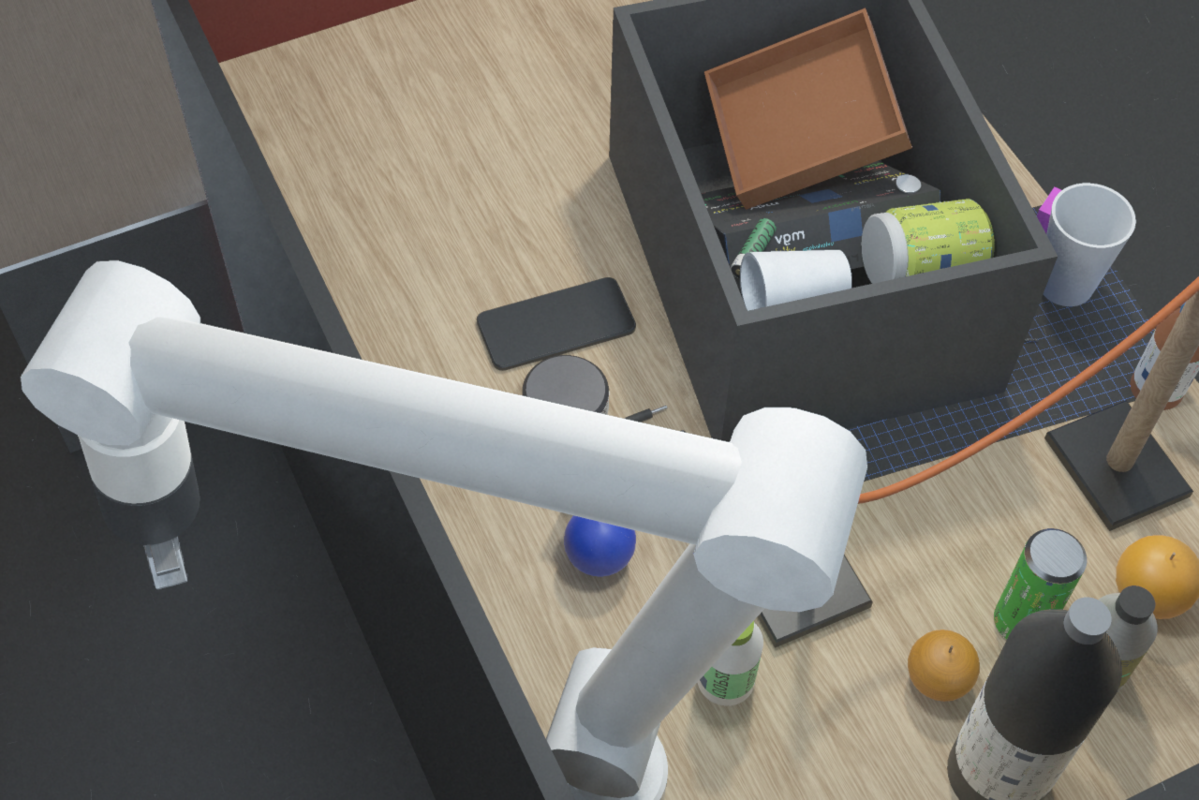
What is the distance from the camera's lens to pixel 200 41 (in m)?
1.641

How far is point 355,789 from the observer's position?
2.210 m

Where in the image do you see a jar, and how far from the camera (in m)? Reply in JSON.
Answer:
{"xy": [925, 239], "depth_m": 1.547}

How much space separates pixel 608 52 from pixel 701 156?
7.45 inches

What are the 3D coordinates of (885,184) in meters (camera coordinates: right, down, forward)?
(0.285, -0.215, 1.668)

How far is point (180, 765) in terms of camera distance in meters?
2.224

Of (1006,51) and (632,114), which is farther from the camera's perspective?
(1006,51)

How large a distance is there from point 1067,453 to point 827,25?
48.2cm

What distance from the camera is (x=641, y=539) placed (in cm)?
158.3

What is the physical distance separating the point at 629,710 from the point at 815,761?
0.999 ft

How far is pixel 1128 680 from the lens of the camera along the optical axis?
4.957 ft

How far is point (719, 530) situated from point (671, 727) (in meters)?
0.573

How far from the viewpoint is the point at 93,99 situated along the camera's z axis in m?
2.289

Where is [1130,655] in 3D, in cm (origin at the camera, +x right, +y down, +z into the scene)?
(45.1, 21.7, 142.5)

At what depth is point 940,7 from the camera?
3022mm

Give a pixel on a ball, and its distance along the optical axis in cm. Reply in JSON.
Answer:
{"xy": [598, 546], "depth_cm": 151.0}

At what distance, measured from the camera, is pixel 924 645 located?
1472 millimetres

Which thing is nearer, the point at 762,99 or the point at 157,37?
the point at 762,99
